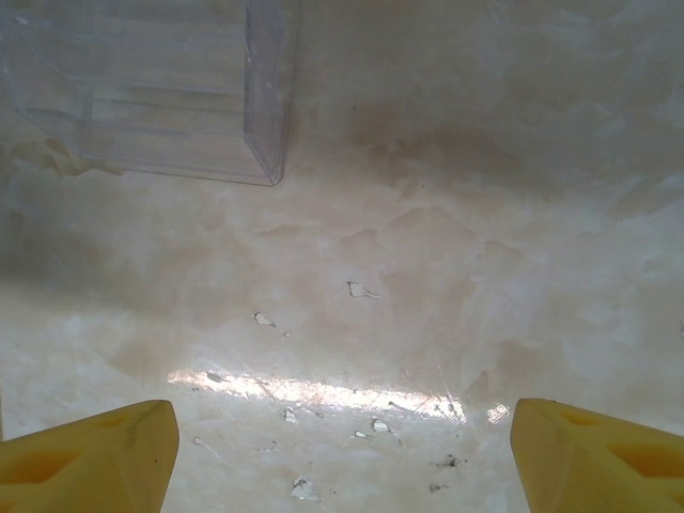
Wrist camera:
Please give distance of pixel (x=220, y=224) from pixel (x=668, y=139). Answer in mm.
211 mm

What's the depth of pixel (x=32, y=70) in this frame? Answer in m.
Its depth is about 0.216 m.

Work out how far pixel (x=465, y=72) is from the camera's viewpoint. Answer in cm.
Estimated at 19.0 cm.

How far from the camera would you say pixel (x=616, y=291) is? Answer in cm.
It's 19.4 cm away.

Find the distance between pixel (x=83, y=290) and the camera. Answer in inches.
Estimated at 9.0 in.

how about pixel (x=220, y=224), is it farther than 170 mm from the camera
yep

